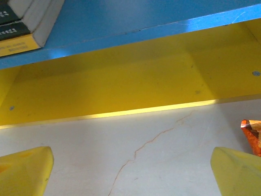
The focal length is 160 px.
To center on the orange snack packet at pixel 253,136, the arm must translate right.
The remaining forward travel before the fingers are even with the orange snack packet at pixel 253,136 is 7cm.
